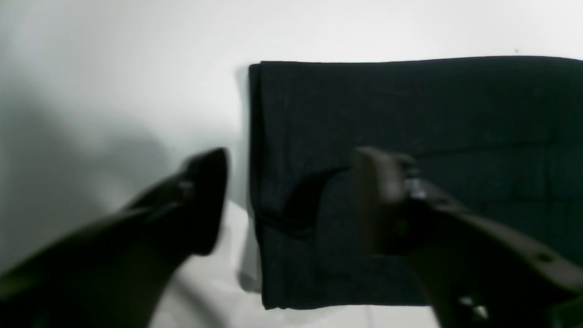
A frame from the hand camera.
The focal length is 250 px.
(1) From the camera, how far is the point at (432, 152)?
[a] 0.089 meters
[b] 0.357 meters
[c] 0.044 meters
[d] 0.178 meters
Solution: d
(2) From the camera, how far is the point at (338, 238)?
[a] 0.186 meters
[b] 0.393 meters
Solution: a
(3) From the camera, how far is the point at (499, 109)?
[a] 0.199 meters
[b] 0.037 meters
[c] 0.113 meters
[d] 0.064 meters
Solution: a
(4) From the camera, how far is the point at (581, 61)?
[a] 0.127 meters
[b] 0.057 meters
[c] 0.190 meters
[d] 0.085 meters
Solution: c
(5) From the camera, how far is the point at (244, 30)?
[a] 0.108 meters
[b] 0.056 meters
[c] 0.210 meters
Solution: c
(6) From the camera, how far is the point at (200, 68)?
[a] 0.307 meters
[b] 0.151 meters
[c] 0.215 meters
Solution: c
